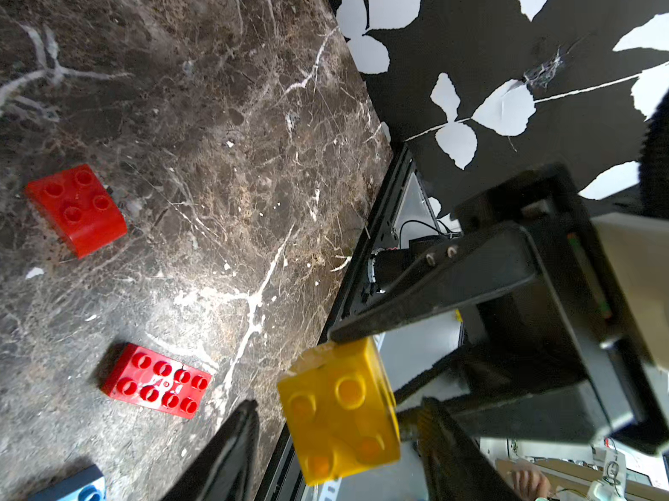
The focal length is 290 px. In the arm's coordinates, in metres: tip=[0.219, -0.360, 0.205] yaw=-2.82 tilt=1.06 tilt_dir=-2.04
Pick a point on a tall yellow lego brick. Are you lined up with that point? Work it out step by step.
Tall yellow lego brick: pixel (337, 401)
Going straight down, the gripper lands at: (335, 410)
Offset right in the image ≈ -0.007 m
Offset up in the image ≈ 0.005 m
Image right, in the arm's axes = (cos(yaw), sin(yaw)) = (cos(-2.82), sin(-2.82)) = (-0.949, -0.316)
Image up, in the arm's axes = (-sin(yaw), cos(yaw)) = (0.316, -0.949)
Move = offset right * image right + offset up * image up = -0.007 * (-0.949, -0.316) + 0.005 * (0.316, -0.949) = (0.008, -0.003) m
New position = tip + move = (0.219, -0.360) + (0.008, -0.003) = (0.227, -0.363) m
Length of the move = sqrt(0.008^2 + (-0.003)^2) = 0.009 m
Lined up (within 0.02 m)? 0.009 < 0.02, so yes
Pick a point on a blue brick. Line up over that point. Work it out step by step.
Blue brick: pixel (79, 494)
Going straight down, the gripper lands at: (335, 410)
Offset right in the image ≈ -0.024 m
Offset up in the image ≈ -0.069 m
Image right, in the arm's axes = (cos(yaw), sin(yaw)) = (cos(-2.82), sin(-2.82)) = (-0.949, -0.316)
Image up, in the arm's axes = (-sin(yaw), cos(yaw)) = (0.316, -0.949)
Move = offset right * image right + offset up * image up = -0.024 * (-0.949, -0.316) + (-0.069) * (0.316, -0.949) = (0.001, 0.073) m
New position = tip + move = (0.219, -0.360) + (0.001, 0.073) = (0.220, -0.287) m
Length of the move = sqrt(0.001^2 + 0.073^2) = 0.073 m
Lined up to begin with (within 0.02 m)? 0.073 >= 0.02, so no
